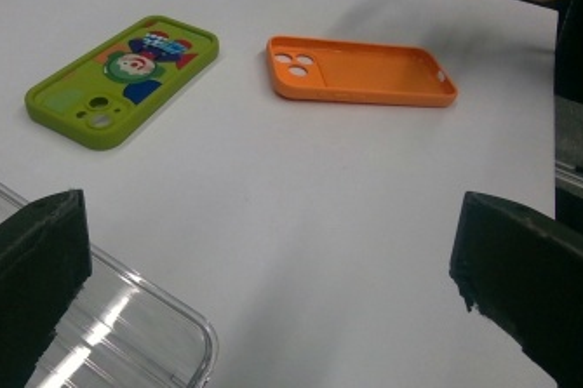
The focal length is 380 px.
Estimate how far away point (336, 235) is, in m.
0.217
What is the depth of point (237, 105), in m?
0.283
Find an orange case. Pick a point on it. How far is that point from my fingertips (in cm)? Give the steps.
Where the fingertips would meet: at (268, 204), depth ~ 11.4 cm
Orange case: at (322, 70), depth ~ 32.2 cm
Forward = object depth - fingertip depth = 32.2 - 11.4 = 20.8 cm
Right of the fingertips ~ 6.4 cm
Down from the fingertips ~ -10.0 cm
Total distance = sqrt(forward**2 + right**2 + down**2) = sqrt(20.8**2 + 6.4**2 + (-10.0)**2) = 23.9 cm
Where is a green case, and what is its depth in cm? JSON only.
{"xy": [94, 101], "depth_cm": 25.5}
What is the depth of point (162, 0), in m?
0.379
